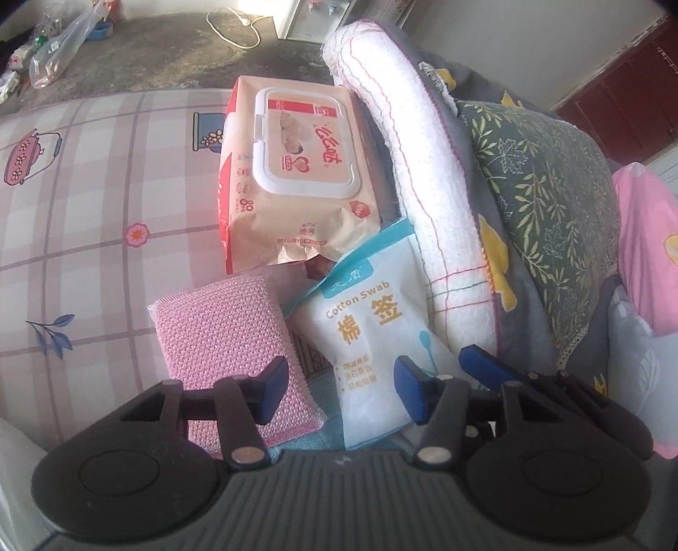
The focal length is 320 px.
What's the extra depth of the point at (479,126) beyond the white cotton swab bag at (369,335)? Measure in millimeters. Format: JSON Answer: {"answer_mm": 49}
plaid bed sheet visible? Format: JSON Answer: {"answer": true}
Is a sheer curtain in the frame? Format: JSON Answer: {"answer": false}
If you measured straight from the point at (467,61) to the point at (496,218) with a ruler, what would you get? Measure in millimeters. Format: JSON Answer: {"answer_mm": 1976}
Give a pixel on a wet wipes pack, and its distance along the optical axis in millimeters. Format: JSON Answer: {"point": [297, 170], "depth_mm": 201}
